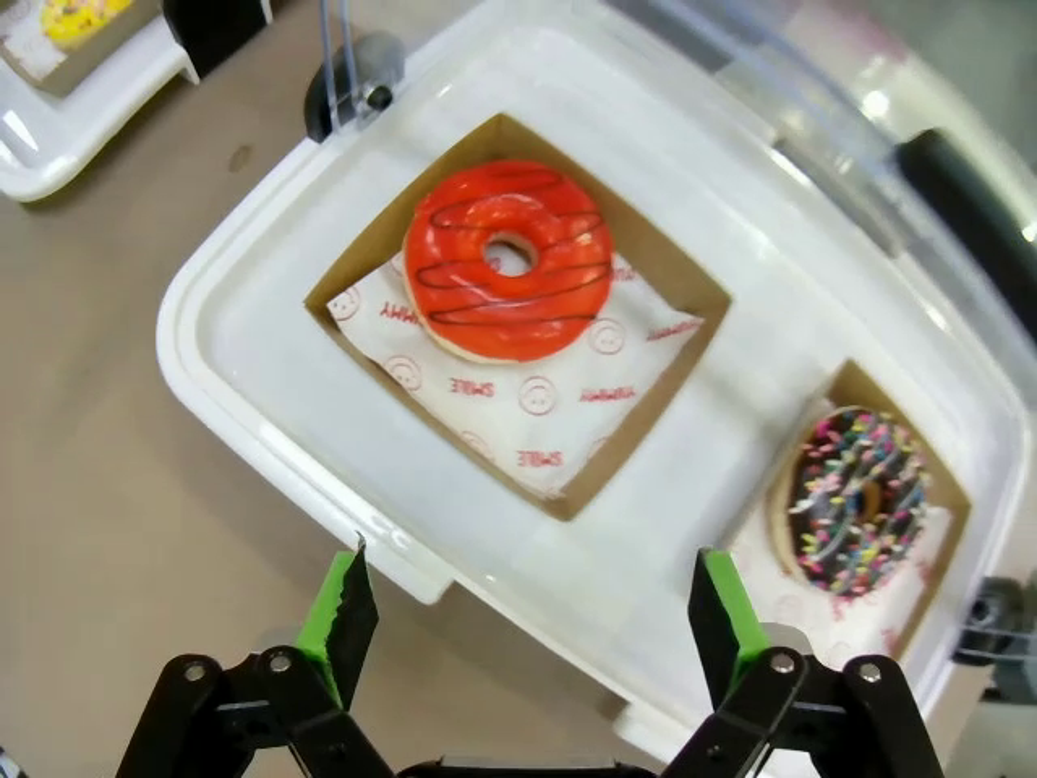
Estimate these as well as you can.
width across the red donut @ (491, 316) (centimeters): 9
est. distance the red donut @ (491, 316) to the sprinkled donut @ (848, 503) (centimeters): 19
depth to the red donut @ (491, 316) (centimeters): 24
